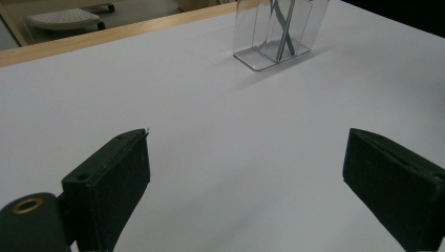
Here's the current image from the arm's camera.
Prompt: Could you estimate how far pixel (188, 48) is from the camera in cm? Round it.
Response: I'd say 36 cm.

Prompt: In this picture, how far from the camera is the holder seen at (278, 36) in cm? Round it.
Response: Its depth is about 30 cm.

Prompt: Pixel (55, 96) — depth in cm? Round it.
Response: I'd say 27 cm.

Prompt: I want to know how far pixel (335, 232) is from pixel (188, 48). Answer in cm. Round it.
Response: About 31 cm apart.

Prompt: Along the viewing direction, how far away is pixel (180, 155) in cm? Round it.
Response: Its depth is about 22 cm.

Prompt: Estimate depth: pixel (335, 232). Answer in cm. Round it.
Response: Close to 18 cm.

